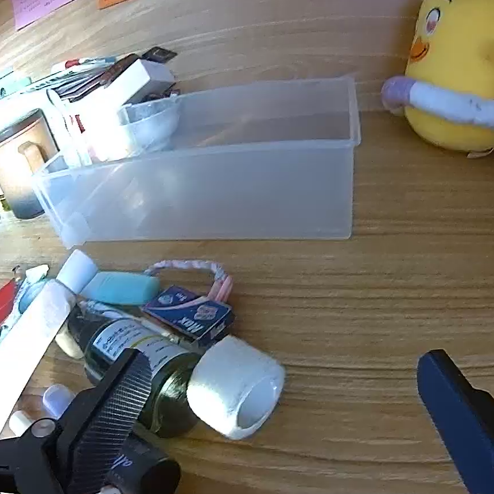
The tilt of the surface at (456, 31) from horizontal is 64 degrees.
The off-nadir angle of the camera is 52 degrees.
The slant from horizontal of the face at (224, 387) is 22 degrees.
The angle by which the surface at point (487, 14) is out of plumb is 37 degrees.
